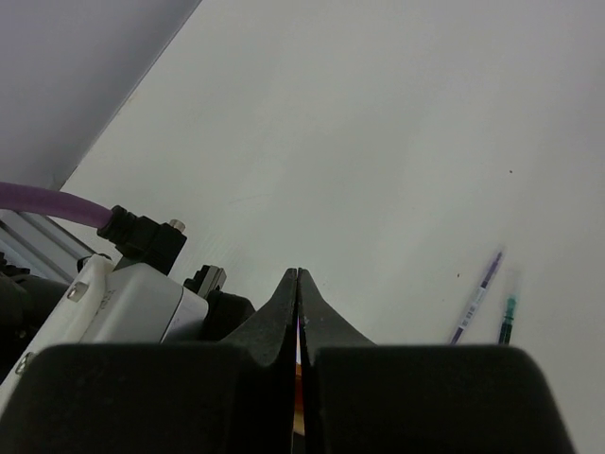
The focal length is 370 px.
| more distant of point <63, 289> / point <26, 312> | Point <63, 289>. |
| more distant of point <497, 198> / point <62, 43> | Point <62, 43>. |
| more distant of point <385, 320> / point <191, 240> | Point <191, 240>. |
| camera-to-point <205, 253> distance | 0.470 metres. |
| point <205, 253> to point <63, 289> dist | 0.275 metres. |
